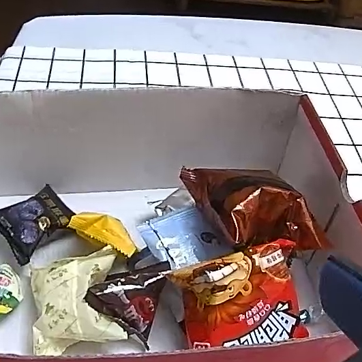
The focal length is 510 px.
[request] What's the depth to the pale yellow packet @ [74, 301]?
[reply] 319 millimetres
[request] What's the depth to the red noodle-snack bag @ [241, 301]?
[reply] 319 millimetres
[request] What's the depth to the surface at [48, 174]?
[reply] 420 millimetres
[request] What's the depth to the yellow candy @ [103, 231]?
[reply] 365 millimetres
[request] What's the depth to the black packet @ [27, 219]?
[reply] 377 millimetres
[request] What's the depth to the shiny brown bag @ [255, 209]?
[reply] 344 millimetres
